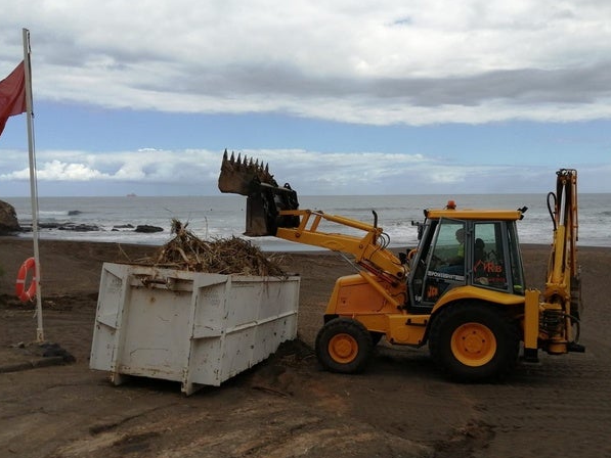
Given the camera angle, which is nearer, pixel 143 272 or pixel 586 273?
pixel 143 272

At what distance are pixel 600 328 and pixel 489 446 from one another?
26.9 ft

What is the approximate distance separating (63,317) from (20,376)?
16.2 feet

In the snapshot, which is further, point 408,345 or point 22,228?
point 22,228

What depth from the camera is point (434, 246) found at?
8829 millimetres

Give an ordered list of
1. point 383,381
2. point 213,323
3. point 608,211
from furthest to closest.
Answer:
point 608,211 → point 383,381 → point 213,323

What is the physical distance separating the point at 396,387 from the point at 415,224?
243 centimetres

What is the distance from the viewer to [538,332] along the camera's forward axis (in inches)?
329

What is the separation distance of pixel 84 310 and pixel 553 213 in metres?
9.40

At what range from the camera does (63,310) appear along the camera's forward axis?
13735 millimetres

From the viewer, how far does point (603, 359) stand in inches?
407

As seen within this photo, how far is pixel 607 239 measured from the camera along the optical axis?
38.4 meters

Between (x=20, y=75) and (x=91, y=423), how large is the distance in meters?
5.77

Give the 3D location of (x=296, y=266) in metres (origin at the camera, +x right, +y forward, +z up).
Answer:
(-0.33, 24.06, -1.34)

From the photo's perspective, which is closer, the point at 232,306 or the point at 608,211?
the point at 232,306

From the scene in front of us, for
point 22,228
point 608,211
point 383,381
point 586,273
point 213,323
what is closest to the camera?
point 213,323

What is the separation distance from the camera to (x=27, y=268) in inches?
487

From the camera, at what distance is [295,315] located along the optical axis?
10015mm

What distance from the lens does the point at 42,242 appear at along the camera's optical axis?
33.9 m

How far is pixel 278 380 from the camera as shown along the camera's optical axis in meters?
8.14

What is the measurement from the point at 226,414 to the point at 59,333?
17.7ft

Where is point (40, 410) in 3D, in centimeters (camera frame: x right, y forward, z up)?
(-262, 669, -180)

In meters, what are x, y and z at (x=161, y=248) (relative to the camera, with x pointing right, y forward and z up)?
(-1.72, 8.03, -0.24)
